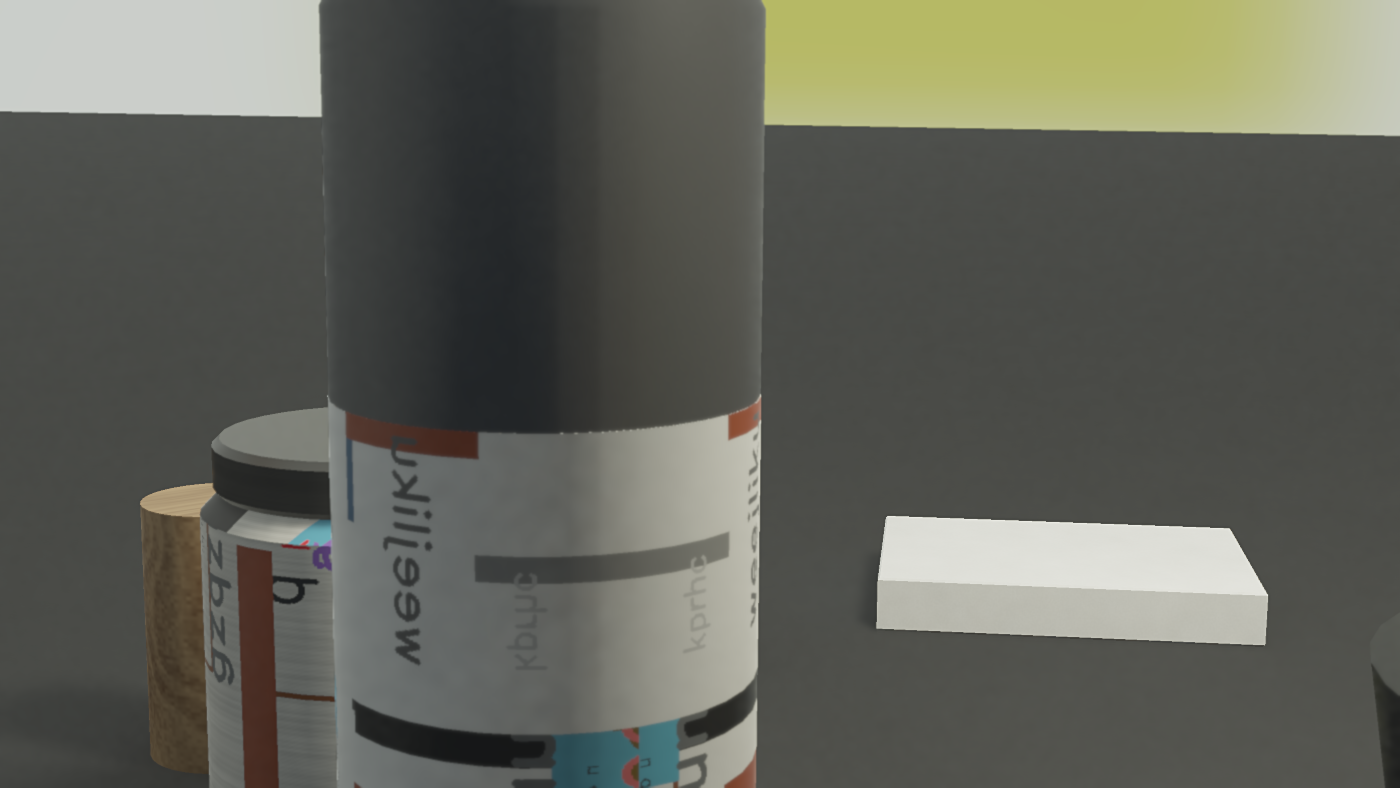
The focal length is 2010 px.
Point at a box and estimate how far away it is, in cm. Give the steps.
Position in the image: (1069, 581)
Edges: (879, 571), (1263, 588)
Apparent size = sqrt((1263 - 879)^2 + (588 - 571)^2) = 384 px
Actual size ≈ 14.6 cm
Depth = focal length * actual size / apparent size = 2010 * 14.6 / 384 = 76.4 cm
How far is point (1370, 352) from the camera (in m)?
1.482
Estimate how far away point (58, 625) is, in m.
0.778
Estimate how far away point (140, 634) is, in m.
0.767
